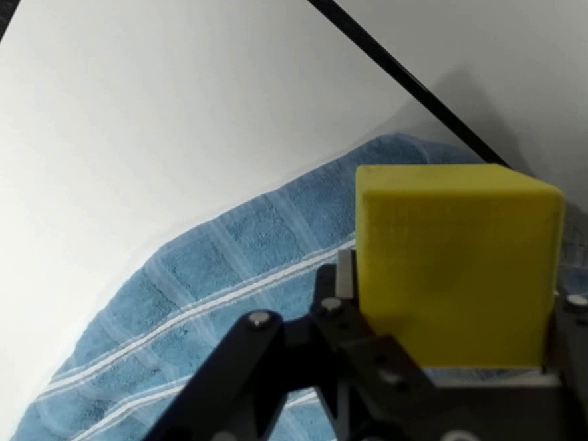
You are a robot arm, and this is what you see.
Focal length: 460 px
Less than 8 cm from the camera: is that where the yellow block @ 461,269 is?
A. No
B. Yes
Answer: A
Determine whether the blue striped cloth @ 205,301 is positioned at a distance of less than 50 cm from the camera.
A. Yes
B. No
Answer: A
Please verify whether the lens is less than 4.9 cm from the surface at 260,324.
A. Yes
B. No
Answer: B
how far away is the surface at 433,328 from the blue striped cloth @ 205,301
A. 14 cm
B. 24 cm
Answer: B
